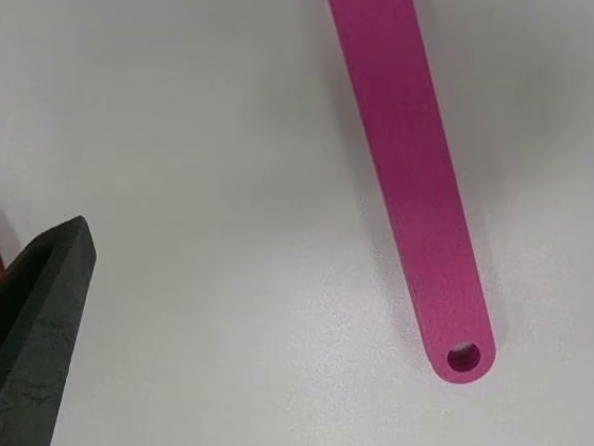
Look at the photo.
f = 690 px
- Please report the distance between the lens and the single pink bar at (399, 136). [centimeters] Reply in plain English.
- The camera sees the single pink bar at (399, 136) at a depth of 16.4 cm.
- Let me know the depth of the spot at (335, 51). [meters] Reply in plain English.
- The depth of the spot at (335, 51) is 0.164 m.
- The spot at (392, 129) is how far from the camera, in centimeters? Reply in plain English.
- Along the camera's viewing axis, the spot at (392, 129) is 16.4 cm out.
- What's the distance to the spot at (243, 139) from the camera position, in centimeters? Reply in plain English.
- Seen from the camera, the spot at (243, 139) lies at a depth of 17.0 cm.
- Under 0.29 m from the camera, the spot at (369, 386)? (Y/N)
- Y
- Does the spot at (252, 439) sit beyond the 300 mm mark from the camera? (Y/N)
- N
